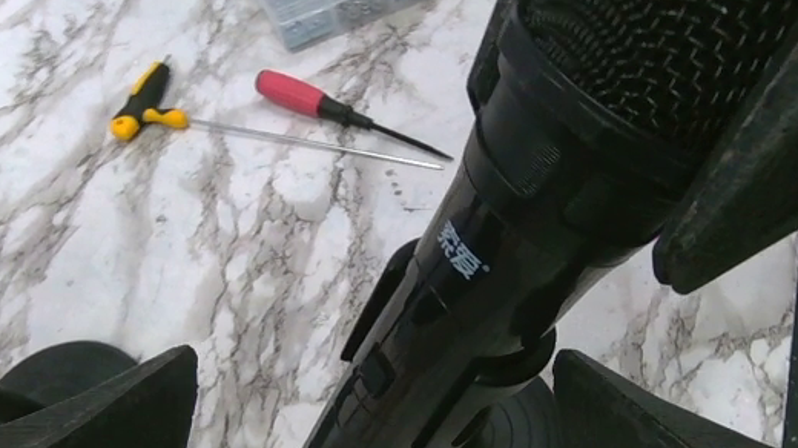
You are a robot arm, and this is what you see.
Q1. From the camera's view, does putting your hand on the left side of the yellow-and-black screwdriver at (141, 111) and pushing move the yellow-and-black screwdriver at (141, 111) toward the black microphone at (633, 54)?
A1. Yes.

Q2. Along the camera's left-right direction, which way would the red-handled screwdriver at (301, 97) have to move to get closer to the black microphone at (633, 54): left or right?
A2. Right.

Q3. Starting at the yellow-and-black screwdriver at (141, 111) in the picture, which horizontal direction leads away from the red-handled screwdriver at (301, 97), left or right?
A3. Left.

